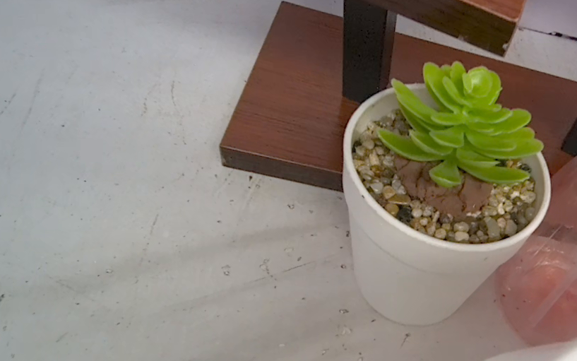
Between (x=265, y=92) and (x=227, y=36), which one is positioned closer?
(x=265, y=92)

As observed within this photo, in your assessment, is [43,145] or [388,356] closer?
[388,356]

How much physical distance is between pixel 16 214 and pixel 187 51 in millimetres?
149

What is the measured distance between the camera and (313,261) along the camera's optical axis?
0.878 feet

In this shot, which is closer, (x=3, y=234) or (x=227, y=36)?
(x=3, y=234)

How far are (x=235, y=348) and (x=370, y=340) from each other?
65 mm

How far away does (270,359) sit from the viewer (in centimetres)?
23.2

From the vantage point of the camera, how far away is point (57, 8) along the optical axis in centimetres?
40.4

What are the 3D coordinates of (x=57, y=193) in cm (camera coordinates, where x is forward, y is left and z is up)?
(29.9, 11.4, -1.0)

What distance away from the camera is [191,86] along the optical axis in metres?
0.357

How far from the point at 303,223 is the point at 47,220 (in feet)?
0.410

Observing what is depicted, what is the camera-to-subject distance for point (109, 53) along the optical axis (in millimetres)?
375

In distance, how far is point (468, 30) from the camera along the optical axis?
0.171 metres

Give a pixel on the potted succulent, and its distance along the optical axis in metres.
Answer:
(447, 214), 0.191 metres

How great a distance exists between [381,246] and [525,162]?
0.075 metres

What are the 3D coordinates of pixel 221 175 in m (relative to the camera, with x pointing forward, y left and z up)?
(0.308, 0.035, 0.001)

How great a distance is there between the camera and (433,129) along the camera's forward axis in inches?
7.73

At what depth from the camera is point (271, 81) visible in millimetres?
339
